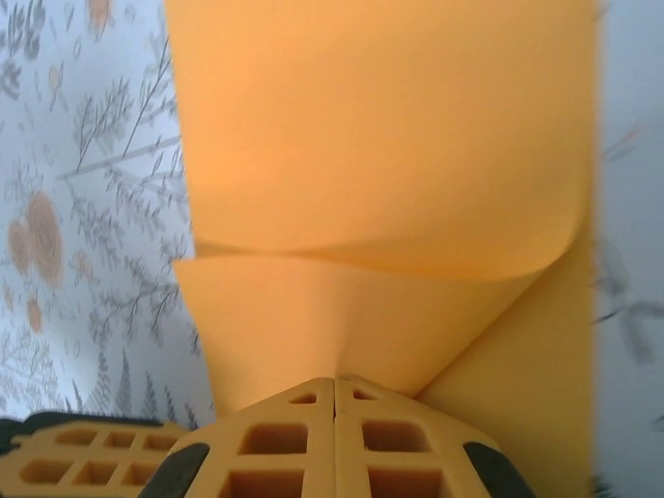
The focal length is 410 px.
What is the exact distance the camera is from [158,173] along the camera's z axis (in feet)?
0.423

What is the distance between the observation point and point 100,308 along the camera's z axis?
0.171 metres

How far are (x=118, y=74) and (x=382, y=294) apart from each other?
117 mm

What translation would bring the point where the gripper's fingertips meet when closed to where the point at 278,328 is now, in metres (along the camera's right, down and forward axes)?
(-0.014, -0.014, 0.010)

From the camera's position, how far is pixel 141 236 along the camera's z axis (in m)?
0.141

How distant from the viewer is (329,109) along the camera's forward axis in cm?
8.5

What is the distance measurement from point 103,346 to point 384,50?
0.167 metres

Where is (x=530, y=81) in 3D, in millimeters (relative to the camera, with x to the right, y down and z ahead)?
(30, -26, 62)

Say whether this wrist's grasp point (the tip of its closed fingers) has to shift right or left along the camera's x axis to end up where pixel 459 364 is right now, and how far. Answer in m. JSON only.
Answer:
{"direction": "right", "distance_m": 0.023}

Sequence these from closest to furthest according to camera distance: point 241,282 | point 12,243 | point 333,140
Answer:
point 333,140 < point 241,282 < point 12,243

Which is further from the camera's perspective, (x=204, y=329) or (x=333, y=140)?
(x=204, y=329)

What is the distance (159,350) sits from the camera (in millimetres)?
145

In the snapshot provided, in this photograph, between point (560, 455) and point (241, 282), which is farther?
point (241, 282)

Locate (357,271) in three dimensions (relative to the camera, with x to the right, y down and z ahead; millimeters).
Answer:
(5, 5, 86)

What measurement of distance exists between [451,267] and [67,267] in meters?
0.182

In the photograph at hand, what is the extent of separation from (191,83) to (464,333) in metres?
0.095

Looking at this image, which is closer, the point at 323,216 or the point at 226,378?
the point at 323,216

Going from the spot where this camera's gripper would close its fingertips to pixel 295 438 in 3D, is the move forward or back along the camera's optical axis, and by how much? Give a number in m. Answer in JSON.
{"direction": "back", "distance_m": 0.021}

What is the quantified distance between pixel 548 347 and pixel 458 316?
0.050 feet

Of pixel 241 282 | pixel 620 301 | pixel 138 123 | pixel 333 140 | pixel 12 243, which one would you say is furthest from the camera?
pixel 12 243

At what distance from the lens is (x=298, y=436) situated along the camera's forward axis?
0.237 feet

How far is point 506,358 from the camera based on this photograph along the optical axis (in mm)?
71

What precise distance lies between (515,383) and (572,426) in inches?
0.41

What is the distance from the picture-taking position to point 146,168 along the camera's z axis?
132 millimetres

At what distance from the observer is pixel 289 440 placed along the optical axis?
0.073 m

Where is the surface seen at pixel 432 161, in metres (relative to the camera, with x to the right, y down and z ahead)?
(0.018, -0.016, 0.074)

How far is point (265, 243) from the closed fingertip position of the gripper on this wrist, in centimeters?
4.1
